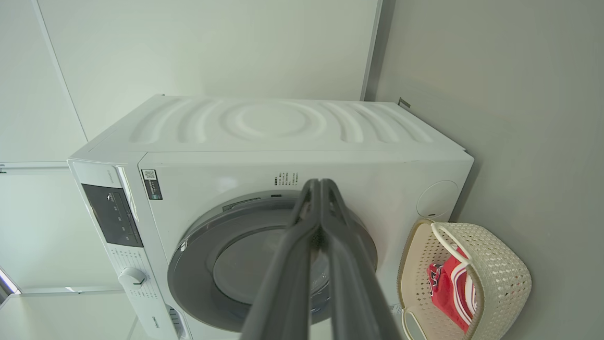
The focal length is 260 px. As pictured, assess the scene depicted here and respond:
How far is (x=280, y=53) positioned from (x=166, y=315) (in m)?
0.863

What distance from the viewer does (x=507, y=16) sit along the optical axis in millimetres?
408

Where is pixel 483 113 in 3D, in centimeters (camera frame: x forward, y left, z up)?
(46.6, -34.2, 10.7)

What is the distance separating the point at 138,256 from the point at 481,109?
72.2 cm

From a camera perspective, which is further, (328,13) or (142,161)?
(328,13)

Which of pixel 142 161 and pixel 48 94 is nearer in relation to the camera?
pixel 142 161

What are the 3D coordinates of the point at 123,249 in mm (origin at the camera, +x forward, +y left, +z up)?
(494, 343, -152)

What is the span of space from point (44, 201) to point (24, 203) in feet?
0.263

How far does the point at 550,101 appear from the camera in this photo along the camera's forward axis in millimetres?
345

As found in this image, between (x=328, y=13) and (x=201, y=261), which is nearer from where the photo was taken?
(x=201, y=261)

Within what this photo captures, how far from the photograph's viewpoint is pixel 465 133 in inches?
20.09

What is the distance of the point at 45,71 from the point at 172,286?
0.856 metres

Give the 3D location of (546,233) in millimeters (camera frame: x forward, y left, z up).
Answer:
(356, -359, -93)

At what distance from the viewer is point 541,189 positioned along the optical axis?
362 millimetres

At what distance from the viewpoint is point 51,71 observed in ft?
2.656

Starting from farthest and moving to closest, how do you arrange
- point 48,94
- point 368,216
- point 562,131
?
point 48,94 → point 368,216 → point 562,131

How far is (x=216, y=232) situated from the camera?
0.478 metres

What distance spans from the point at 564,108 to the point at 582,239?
175mm

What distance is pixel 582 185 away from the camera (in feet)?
1.007

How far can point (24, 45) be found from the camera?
75.5 centimetres

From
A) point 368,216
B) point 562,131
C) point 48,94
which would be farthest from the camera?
point 48,94

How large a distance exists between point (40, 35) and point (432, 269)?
1.264 metres

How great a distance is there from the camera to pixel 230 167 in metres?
0.425
